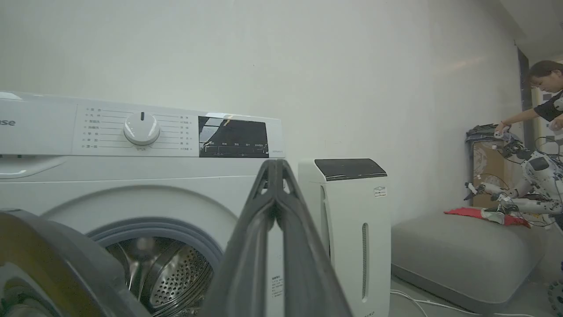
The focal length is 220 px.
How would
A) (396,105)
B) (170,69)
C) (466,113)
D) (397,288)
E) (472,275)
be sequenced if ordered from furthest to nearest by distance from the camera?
1. (466,113)
2. (396,105)
3. (397,288)
4. (472,275)
5. (170,69)

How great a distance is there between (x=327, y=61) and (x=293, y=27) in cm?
24.1

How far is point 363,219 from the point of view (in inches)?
32.78

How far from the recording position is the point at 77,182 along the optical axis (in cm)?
31.7

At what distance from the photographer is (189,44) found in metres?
0.821

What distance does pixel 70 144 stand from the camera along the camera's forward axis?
31.9 centimetres

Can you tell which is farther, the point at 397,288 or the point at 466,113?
the point at 466,113

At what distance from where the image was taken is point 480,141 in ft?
5.844

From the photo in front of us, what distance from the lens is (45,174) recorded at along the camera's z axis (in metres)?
0.303

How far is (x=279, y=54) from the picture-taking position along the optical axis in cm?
100.3

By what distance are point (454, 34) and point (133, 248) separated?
8.486 feet

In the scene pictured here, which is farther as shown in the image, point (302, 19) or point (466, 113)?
point (466, 113)

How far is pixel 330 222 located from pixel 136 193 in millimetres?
615

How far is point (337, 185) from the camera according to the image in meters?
0.778

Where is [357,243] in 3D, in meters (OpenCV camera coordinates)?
(0.302, 0.346, 0.812)

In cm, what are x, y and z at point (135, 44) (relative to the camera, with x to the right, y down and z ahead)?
(-49.8, -38.0, 73.5)

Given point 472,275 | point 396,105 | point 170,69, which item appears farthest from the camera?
point 396,105

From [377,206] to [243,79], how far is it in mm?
772

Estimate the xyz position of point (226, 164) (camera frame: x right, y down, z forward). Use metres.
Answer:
(-0.103, 0.024, 0.430)

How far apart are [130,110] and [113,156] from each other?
0.083 m

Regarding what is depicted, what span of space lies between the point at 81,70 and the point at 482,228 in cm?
196.3

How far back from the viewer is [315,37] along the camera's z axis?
3.606 ft

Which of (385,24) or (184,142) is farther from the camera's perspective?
(385,24)
